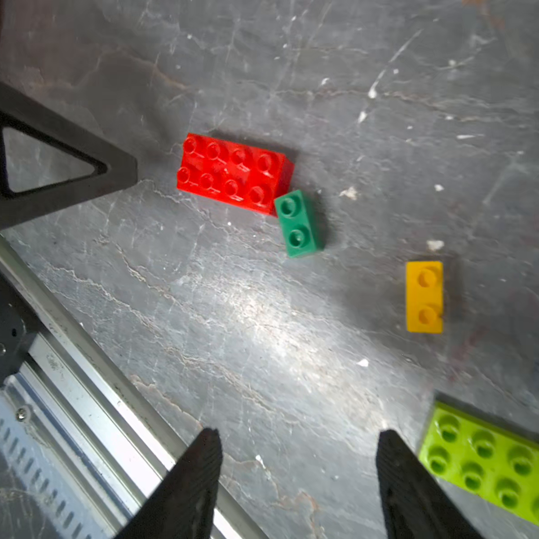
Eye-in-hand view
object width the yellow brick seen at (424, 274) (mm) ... 16
